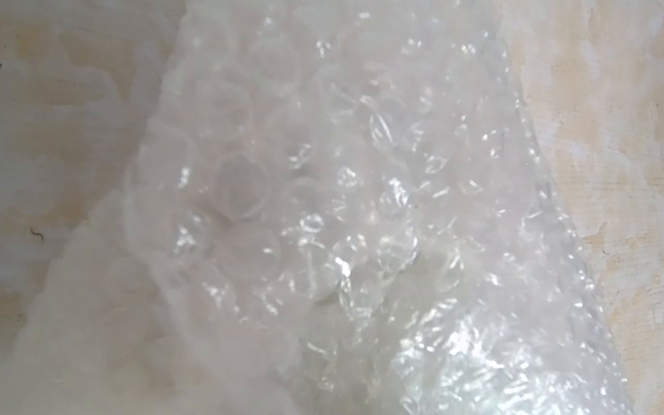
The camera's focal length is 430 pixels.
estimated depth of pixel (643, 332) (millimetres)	291
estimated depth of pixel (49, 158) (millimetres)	145
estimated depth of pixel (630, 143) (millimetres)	287
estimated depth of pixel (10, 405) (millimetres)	137
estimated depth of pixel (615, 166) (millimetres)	278
